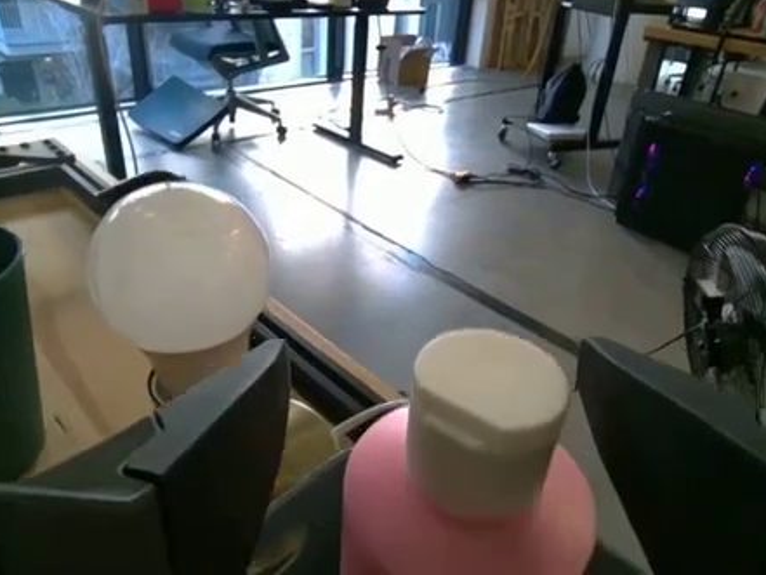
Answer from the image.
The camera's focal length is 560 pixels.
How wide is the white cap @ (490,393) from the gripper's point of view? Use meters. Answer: roughly 0.024 m
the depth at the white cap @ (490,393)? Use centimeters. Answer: roughly 9.3 cm
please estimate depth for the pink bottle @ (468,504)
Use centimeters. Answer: roughly 9.3 cm
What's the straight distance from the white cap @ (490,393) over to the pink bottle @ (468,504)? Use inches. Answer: roughly 0.7 in
